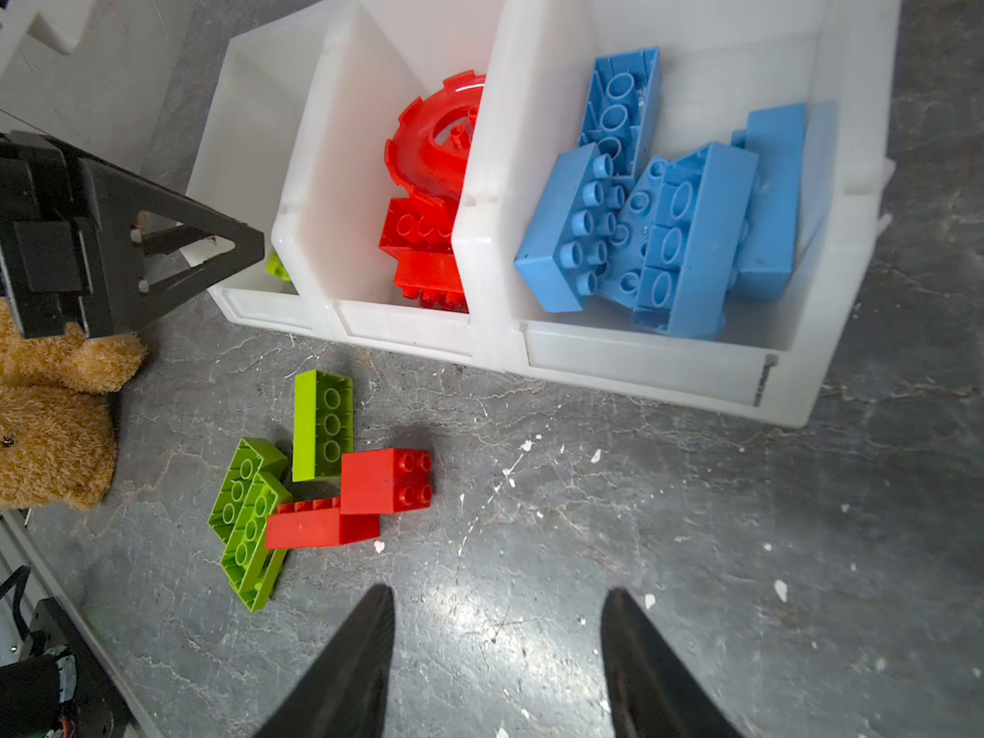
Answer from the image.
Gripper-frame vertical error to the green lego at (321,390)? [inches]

down 1.6 in

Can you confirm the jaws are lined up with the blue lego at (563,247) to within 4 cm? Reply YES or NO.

NO

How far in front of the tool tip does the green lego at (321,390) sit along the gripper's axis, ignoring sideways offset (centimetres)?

approx. 16.5 cm

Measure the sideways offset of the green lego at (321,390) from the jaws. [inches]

left 4.7 in

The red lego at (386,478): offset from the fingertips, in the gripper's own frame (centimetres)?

left 6.4 cm, down 5.6 cm and forward 10.8 cm

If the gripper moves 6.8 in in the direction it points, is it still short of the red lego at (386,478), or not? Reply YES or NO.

NO

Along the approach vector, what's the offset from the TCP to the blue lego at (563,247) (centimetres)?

approx. 10.0 cm

